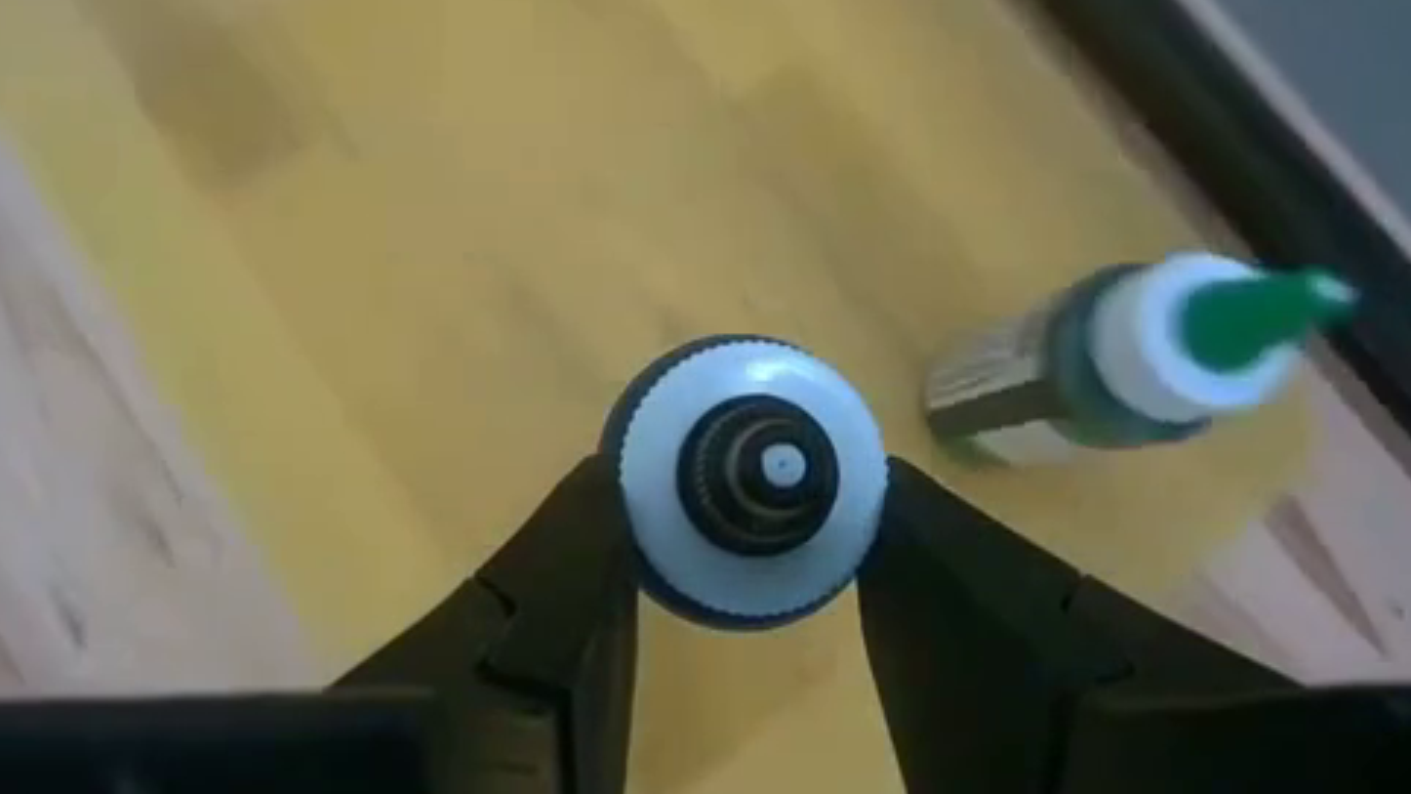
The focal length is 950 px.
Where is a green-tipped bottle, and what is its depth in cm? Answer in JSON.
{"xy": [1160, 350], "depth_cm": 15.7}
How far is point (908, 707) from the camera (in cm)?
8.6
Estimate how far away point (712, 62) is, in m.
0.27
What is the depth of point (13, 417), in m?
0.24
